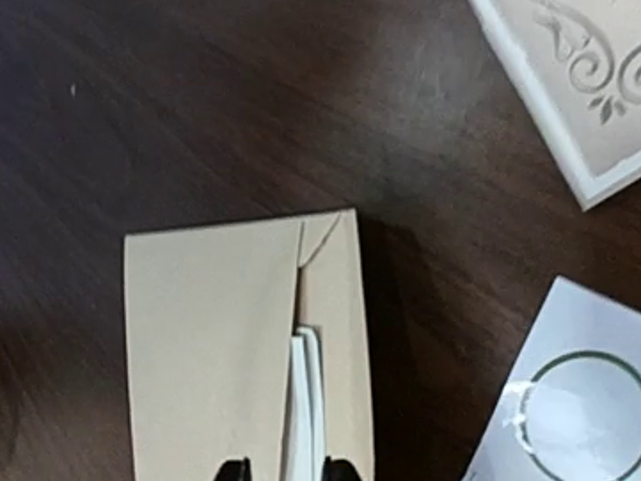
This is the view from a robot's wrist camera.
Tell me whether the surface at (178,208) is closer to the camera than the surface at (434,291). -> no
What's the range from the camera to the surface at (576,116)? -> 0.127m from the camera.
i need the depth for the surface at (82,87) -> 0.268m from the camera.
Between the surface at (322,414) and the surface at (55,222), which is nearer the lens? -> The surface at (322,414) sits closer.
